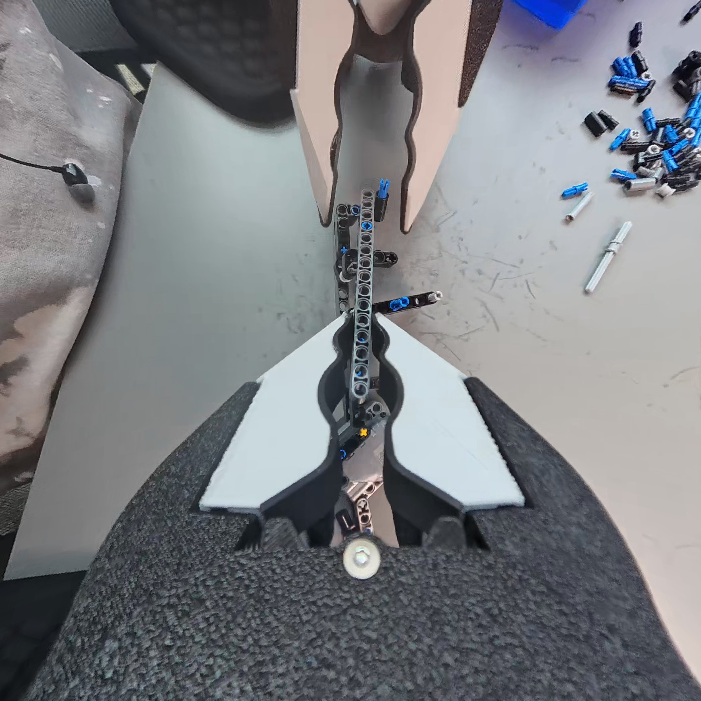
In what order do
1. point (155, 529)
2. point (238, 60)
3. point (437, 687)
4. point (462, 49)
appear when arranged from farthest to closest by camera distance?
point (238, 60) > point (462, 49) > point (155, 529) > point (437, 687)

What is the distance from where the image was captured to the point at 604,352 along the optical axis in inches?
8.17

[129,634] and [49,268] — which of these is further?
[49,268]

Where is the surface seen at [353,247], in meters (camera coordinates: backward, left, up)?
(-0.223, -0.003, 0.071)

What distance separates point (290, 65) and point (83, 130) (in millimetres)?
169

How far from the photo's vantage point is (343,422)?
0.185 meters

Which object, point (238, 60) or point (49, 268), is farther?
point (238, 60)

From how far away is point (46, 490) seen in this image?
0.733ft

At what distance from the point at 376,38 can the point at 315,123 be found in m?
0.071

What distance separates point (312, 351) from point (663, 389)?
0.781 ft

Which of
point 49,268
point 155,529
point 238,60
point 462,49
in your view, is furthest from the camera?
point 238,60

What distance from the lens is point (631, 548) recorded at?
0.193 metres

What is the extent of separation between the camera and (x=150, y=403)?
22.6cm

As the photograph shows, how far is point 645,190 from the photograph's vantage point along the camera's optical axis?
0.217 metres

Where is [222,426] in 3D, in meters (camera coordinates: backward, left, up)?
(-0.082, 0.031, -0.019)

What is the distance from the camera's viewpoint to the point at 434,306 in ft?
0.720

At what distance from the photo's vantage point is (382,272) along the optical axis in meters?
0.225

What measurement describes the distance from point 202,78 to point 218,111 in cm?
2.0

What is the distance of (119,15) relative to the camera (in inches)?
9.81

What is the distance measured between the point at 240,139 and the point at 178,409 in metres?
0.199

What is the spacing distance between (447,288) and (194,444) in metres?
0.188

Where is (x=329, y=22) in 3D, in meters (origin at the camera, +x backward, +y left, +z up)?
(-0.142, 0.008, 0.144)

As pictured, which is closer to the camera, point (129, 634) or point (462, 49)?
point (129, 634)
